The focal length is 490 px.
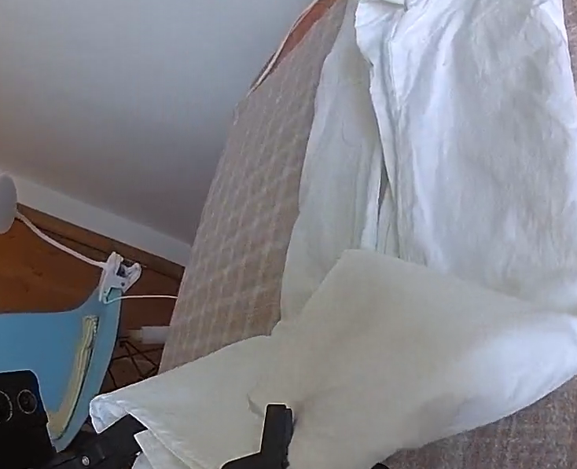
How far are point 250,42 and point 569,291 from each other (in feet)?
2.771

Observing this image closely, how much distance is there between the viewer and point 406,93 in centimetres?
23.5

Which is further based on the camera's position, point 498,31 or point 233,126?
point 233,126

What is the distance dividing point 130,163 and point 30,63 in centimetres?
47.0

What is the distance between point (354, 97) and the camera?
0.316 meters

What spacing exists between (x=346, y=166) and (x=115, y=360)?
945 millimetres

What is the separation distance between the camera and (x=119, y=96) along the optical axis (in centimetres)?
111.2

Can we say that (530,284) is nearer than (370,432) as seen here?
No

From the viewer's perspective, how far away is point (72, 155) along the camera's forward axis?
1.436 meters

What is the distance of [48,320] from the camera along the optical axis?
1138mm

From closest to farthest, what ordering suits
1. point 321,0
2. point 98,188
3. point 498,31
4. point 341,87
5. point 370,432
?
point 370,432, point 498,31, point 341,87, point 321,0, point 98,188

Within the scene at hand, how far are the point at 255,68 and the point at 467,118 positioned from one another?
803 mm

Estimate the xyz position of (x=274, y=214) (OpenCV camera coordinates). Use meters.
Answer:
(-0.012, -0.018, 0.432)

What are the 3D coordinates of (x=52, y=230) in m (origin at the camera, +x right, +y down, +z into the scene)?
(-0.902, -0.033, 1.697)

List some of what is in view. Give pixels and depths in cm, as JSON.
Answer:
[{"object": "shirt", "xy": [464, 187], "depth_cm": 18.0}, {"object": "blue chair", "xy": [38, 352], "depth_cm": 107.6}]

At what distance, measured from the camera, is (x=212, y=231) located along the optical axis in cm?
61.8

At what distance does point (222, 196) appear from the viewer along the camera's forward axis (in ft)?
2.087

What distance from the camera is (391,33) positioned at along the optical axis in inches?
10.27
